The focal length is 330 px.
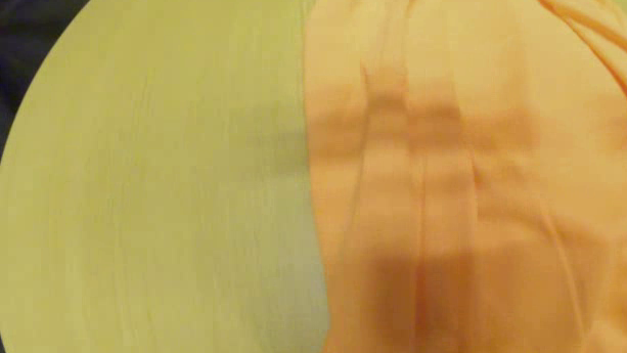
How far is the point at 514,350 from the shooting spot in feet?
0.36

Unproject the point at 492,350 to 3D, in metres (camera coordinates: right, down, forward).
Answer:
(0.079, 0.088, 0.111)

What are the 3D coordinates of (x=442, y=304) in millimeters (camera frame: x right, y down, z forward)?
(55, 62, 123)

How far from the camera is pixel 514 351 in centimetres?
10.8

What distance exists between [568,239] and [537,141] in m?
0.06

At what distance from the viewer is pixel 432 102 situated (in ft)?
0.51

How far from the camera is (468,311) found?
119mm

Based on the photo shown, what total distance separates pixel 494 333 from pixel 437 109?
4.98 inches

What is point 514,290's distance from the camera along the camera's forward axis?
11.8cm

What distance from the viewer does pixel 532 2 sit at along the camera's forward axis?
17.4 centimetres

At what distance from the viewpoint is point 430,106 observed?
0.15m

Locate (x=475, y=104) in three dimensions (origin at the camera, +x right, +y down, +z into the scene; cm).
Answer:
(8.0, -4.5, 15.1)

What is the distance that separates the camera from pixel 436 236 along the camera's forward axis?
13.2 cm

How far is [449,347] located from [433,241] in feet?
0.18

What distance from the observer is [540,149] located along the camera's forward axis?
13.6 centimetres
